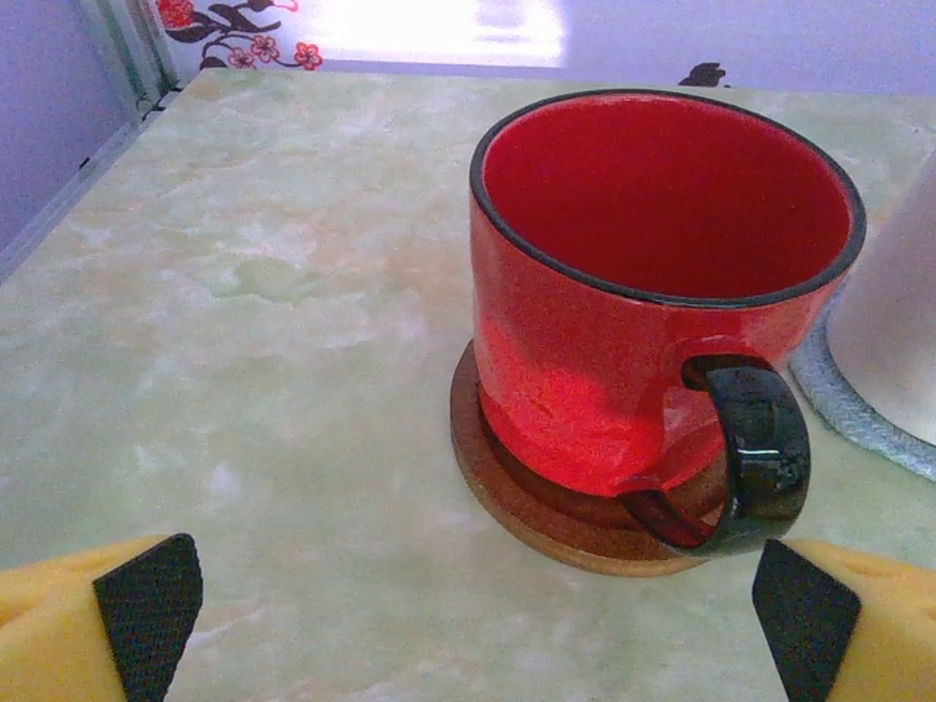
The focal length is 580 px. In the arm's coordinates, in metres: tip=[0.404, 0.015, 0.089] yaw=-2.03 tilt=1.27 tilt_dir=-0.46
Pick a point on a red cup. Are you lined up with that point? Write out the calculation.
Red cup: pixel (644, 337)
Where the gripper would land if lowered straight down: (471, 661)
Error right in the image ≈ 0.032 m
Error up in the image ≈ 0.036 m
Image right, in the arm's axes = (cos(yaw), sin(yaw)) = (cos(-2.03), sin(-2.03)) = (-0.443, -0.896)
Image up, in the arm's axes = (-sin(yaw), cos(yaw)) = (0.896, -0.443)
Move = error right × image right + error up × image up = 0.032 × (-0.443, -0.896) + 0.036 × (0.896, -0.443) = (0.018, -0.045) m
Goal = tip + move = (0.404, 0.015) + (0.018, -0.045) = (0.422, -0.030) m
Length of the move = √(0.018² + (-0.045)²) = 0.048 m
Lined up (within 0.02 m)? 0.048 ≥ 0.02, so no
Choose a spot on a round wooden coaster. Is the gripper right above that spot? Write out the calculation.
Round wooden coaster: pixel (505, 499)
Where the gripper would land if lowered straight down: (471, 661)
Error right in the image ≈ 0.010 m
Error up in the image ≈ 0.042 m
Image right, in the arm's axes = (cos(yaw), sin(yaw)) = (cos(-2.03), sin(-2.03)) = (-0.443, -0.896)
Image up, in the arm's axes = (-sin(yaw), cos(yaw)) = (0.896, -0.443)
Move = error right × image right + error up × image up = 0.010 × (-0.443, -0.896) + 0.042 × (0.896, -0.443) = (0.033, -0.028) m
Goal = tip + move = (0.404, 0.015) + (0.033, -0.028) = (0.437, -0.013) m
Length of the move = √(0.033² + (-0.028)²) = 0.043 m
Lined up (within 0.02 m)? 0.043 ≥ 0.02, so no
